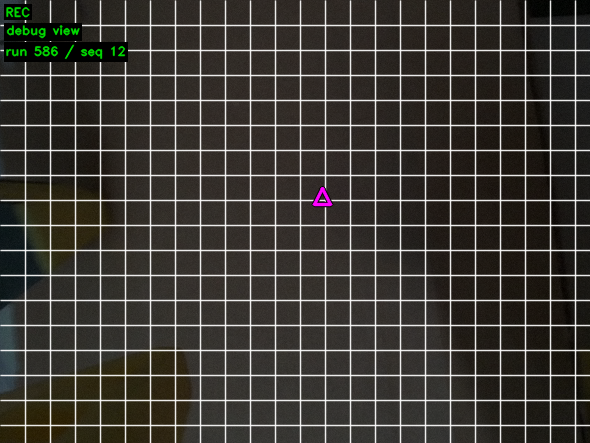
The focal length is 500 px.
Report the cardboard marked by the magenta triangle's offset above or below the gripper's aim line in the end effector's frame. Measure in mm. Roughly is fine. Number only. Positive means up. 8
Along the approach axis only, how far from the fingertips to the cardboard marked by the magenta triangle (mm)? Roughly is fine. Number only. 56
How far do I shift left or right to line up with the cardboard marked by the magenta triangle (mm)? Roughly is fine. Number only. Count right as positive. -9
